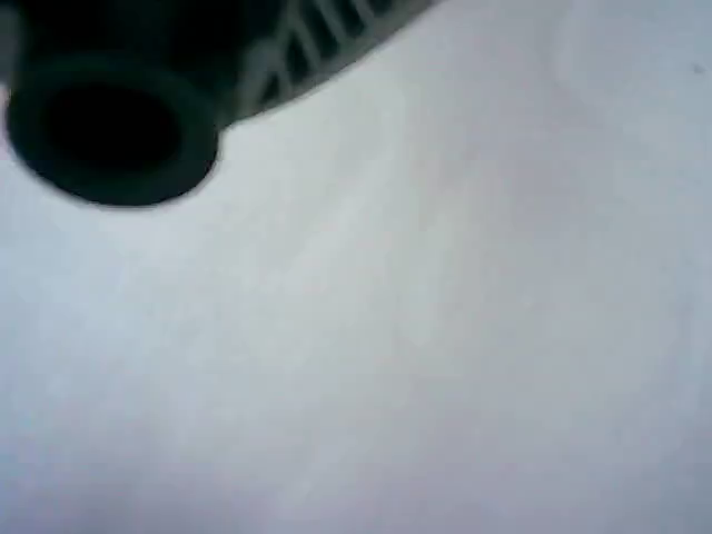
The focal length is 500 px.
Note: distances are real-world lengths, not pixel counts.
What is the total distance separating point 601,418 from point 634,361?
0.033m

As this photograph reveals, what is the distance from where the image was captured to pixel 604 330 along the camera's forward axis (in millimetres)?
214

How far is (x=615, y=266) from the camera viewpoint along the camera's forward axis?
0.664 ft

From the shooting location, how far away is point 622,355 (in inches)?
8.60

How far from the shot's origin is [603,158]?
0.187 metres

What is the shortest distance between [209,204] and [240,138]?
0.097 feet

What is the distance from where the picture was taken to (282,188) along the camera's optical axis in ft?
0.641

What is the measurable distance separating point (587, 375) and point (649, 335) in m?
0.030

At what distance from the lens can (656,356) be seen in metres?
0.218

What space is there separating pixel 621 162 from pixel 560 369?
0.091 meters

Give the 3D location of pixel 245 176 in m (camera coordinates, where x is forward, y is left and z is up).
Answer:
(0.194, 0.040, 0.032)

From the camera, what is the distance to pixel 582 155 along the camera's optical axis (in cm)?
18.6

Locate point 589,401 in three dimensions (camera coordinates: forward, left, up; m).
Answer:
(0.228, -0.108, -0.064)

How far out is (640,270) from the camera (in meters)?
0.203

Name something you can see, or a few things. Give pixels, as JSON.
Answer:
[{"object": "black sleeve", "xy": [111, 135]}]
